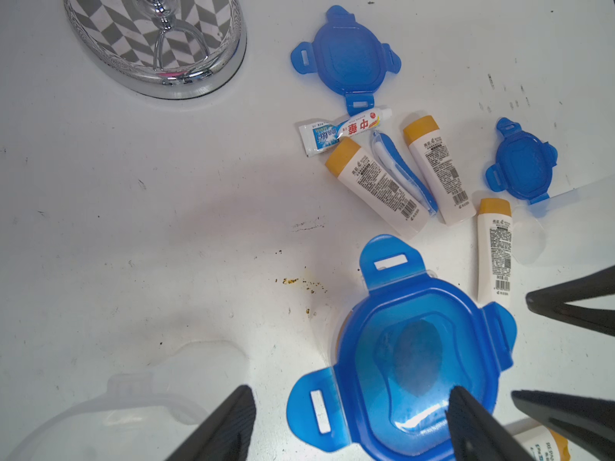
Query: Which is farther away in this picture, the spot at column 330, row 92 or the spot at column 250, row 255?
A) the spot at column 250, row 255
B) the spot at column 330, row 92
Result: B
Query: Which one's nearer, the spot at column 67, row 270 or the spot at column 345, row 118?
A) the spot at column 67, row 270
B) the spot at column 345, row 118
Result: A
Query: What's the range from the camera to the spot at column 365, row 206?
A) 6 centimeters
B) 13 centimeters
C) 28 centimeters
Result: C
